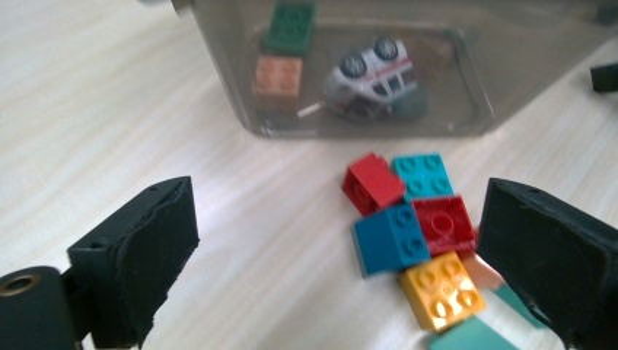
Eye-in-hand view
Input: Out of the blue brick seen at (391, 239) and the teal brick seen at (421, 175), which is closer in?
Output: The blue brick
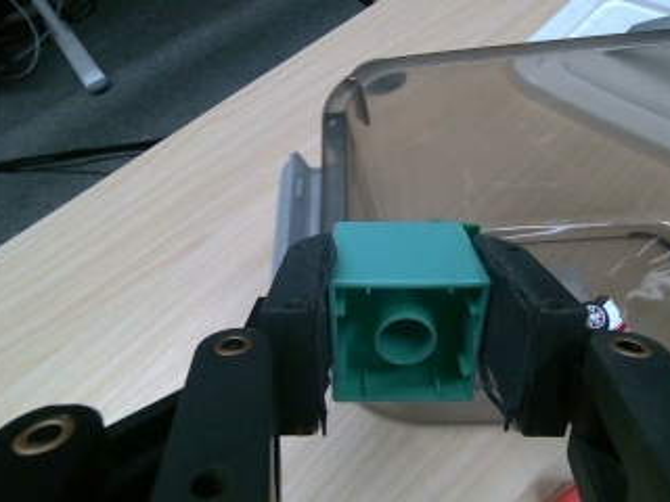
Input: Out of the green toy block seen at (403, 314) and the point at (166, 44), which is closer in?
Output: The green toy block seen at (403, 314)
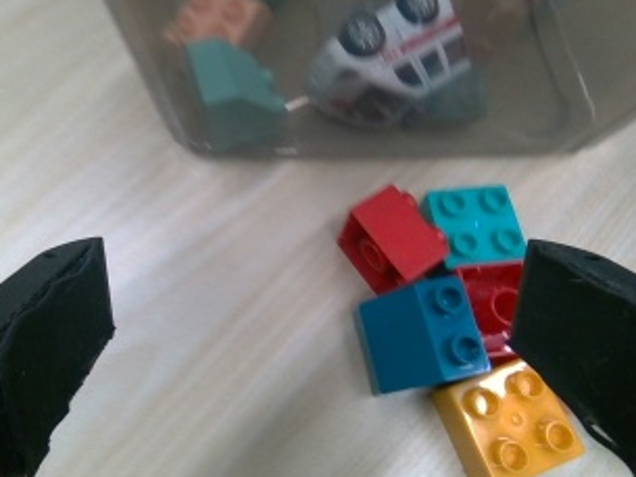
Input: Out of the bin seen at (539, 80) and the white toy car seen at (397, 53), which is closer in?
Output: The white toy car
